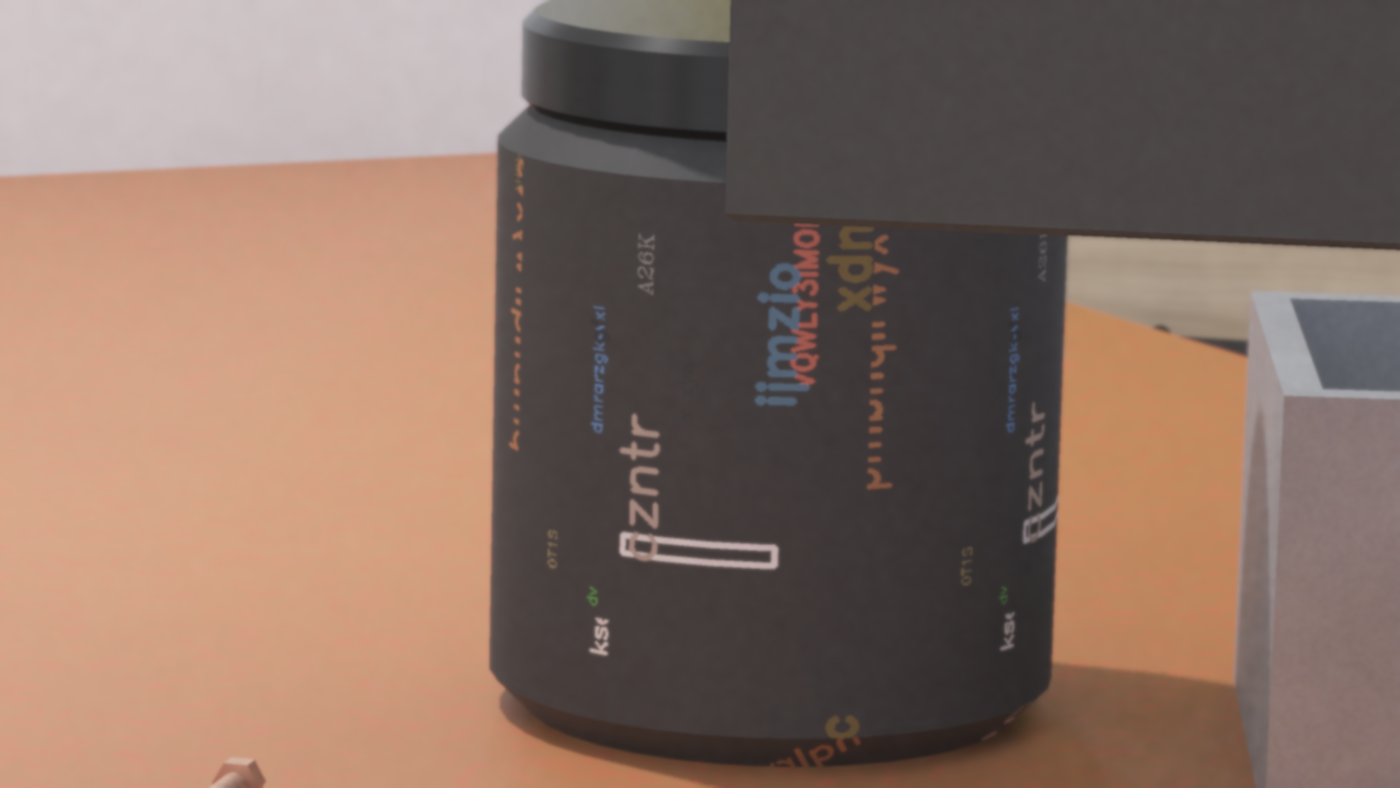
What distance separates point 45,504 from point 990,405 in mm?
241

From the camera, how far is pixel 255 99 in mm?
1361

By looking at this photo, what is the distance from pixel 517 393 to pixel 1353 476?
0.130m

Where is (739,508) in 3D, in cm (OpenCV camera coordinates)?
(0.6, 1.7, 74.4)

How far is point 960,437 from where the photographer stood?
0.751m

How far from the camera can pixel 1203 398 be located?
105.9 centimetres

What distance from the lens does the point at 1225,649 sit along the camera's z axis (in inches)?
33.00

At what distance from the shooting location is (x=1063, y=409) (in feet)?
3.424

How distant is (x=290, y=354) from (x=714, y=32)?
0.351 meters

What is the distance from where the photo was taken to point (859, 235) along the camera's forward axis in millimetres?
737

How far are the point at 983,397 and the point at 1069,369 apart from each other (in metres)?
0.339

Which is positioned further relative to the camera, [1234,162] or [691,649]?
[691,649]

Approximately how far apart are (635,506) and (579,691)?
0.031m

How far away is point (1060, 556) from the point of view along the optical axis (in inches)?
35.65

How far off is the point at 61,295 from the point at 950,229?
2.027ft

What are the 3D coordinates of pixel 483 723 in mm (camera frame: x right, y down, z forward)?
(-34, 51, 779)

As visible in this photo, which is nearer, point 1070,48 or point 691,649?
point 1070,48

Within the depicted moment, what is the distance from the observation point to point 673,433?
74.5 cm

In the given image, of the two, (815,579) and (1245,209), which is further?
(815,579)

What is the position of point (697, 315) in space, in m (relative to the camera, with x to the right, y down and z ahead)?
(0.000, -0.012, 0.740)

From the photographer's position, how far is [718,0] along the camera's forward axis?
0.791m
